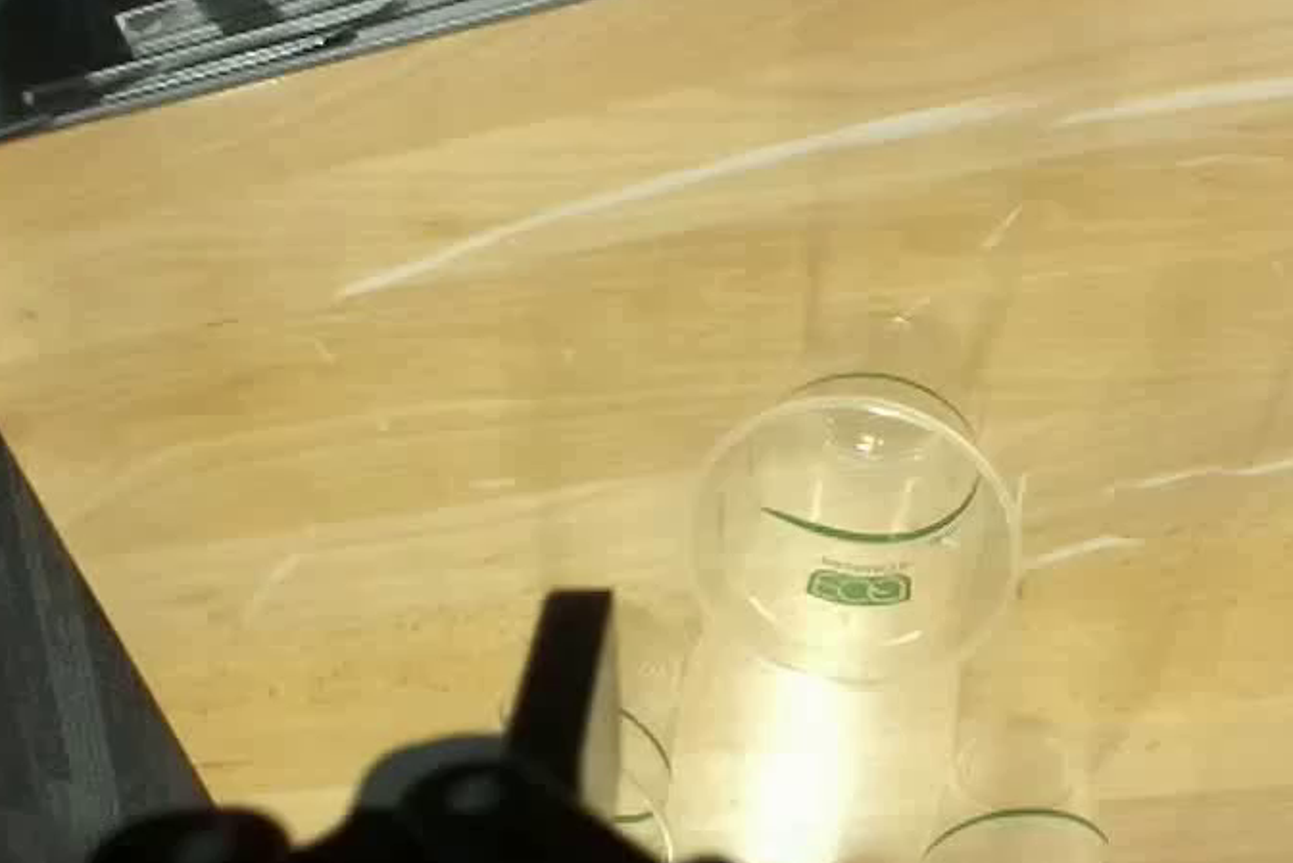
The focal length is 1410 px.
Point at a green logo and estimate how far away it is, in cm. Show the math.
Position in the image: (865, 591)
Opposite edges: (805, 586), (909, 592)
Size in the image = √((909 − 805)² + (592 − 586)²) = 104 px
Physical size ≈ 3.8 cm
Distance from the camera = focal length × physical size ÷ size in the image = 1410 × 3.8 ÷ 104 = 51.5 cm
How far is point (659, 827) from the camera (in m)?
0.598
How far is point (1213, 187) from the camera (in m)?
0.425
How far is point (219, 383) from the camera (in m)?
0.523
